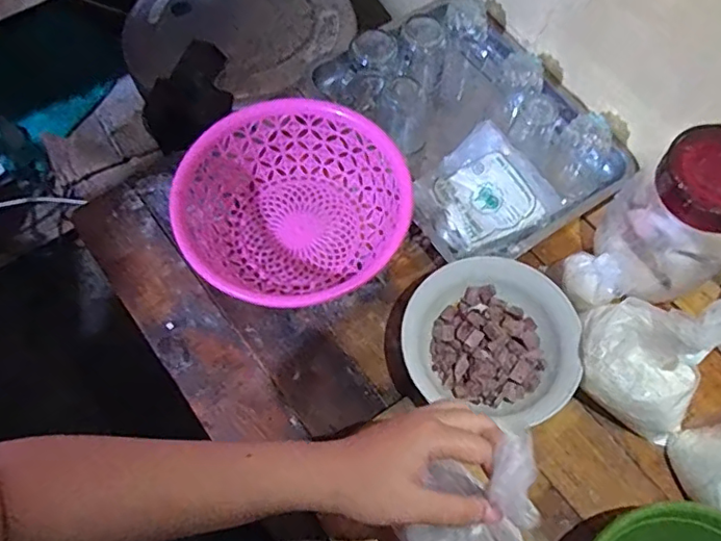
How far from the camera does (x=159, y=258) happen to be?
70.8 cm

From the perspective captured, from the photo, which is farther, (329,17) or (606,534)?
(329,17)

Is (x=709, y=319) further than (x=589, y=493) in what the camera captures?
No

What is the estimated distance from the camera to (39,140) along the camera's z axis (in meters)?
1.368

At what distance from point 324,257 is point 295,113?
17.7 centimetres

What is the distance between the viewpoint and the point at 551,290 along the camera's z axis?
0.617 metres

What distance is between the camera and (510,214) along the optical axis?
2.254 feet

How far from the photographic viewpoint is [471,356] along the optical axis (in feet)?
2.061

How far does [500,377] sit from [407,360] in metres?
0.105

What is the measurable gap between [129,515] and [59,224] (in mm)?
1224

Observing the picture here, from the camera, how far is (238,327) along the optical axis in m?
0.666

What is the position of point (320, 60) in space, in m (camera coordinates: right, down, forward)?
(-0.053, -0.285, 0.799)

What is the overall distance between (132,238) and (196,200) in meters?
0.094

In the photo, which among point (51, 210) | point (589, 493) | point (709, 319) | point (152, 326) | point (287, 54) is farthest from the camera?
point (51, 210)

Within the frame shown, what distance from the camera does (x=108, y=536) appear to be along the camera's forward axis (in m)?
0.351

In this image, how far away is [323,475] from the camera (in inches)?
14.79

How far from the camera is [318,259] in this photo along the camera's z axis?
0.707 metres

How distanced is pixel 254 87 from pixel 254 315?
401 mm

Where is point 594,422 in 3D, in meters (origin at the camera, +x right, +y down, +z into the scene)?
(0.255, 0.166, 0.625)

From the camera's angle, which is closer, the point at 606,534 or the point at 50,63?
the point at 606,534

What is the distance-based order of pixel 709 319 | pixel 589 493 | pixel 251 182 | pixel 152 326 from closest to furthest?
pixel 709 319, pixel 589 493, pixel 152 326, pixel 251 182

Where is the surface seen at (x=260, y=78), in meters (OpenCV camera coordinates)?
(-0.151, -0.292, 0.899)

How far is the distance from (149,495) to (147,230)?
1.406 ft
